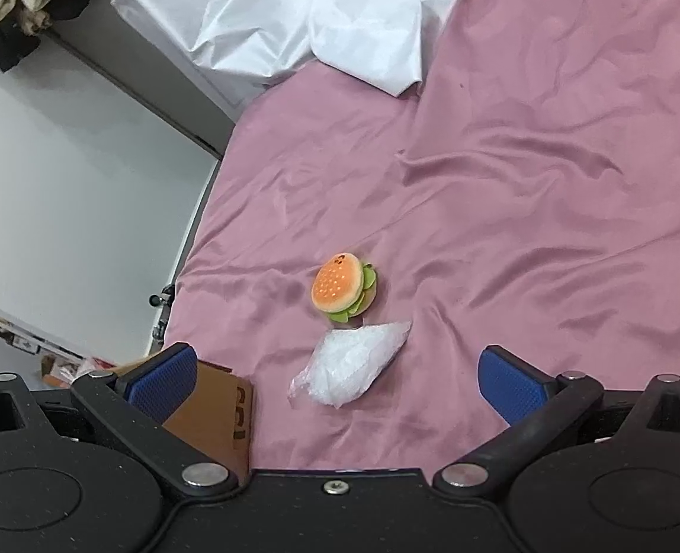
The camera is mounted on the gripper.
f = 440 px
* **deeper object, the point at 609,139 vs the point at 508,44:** The point at 508,44.
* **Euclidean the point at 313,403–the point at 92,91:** 59.1 inches.
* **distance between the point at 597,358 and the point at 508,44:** 11.4 inches.
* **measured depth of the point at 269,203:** 19.7 inches.
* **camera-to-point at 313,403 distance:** 13.1 inches.
